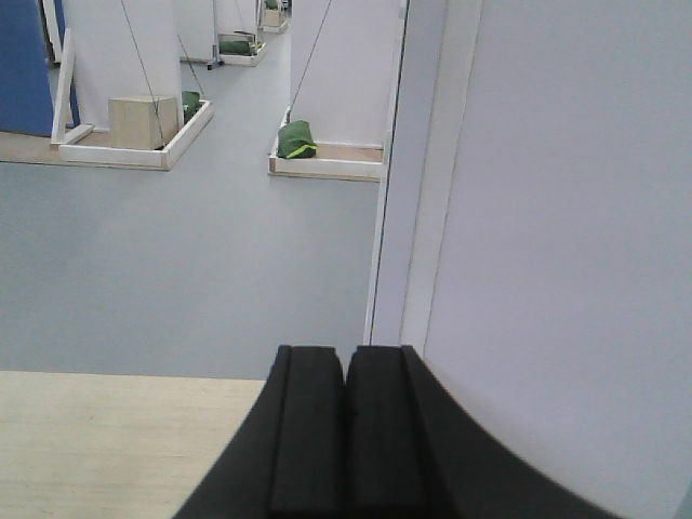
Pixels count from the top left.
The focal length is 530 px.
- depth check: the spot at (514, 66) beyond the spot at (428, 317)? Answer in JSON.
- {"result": false}
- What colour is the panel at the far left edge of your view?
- The panel at the far left is blue.
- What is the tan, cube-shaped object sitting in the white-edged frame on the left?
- It looks like a plain box or block.
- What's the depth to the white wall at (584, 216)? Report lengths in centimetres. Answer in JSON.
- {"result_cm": 54.9}
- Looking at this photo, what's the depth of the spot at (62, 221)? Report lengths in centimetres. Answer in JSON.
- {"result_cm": 213.9}
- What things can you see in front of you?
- I can see white wall panels, a blue panel, a grey floor, a pale wooden surface, green bags, tan boxes, thin cables and my black gripper fingers.
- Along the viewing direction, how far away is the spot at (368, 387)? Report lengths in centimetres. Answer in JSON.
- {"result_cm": 9.5}
